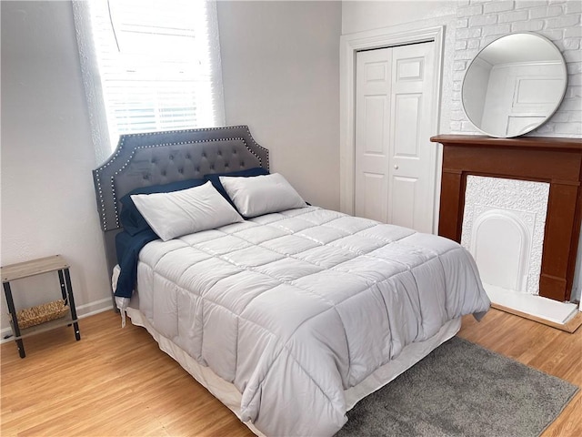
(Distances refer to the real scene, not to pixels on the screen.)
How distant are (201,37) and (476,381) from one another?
3.10 meters

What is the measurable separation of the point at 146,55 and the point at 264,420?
2.67 m

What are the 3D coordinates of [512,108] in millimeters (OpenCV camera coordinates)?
(1603, -793, 3127)

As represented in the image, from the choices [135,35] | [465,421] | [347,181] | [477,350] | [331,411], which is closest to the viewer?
[331,411]

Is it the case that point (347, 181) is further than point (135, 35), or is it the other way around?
point (347, 181)

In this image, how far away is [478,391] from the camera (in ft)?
7.29

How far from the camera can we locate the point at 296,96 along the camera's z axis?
13.7 feet

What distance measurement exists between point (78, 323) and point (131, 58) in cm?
193

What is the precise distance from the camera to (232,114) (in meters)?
3.75

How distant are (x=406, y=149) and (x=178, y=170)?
6.94 feet

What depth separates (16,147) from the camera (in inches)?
108

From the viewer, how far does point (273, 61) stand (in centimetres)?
395

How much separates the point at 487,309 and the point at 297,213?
58.0 inches

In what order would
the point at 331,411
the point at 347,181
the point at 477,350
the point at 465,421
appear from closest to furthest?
1. the point at 331,411
2. the point at 465,421
3. the point at 477,350
4. the point at 347,181

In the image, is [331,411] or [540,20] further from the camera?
[540,20]

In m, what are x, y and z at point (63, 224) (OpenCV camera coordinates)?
(-1.58, 0.04, 3.00)

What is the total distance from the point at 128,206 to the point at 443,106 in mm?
2684

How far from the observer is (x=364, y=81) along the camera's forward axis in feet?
14.1

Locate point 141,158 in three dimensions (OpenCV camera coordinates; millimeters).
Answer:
(-1106, -441, 3195)

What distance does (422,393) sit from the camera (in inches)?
87.0

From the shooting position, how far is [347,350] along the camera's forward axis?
1.85 m

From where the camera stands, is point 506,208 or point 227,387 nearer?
point 227,387

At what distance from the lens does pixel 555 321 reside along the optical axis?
285 cm
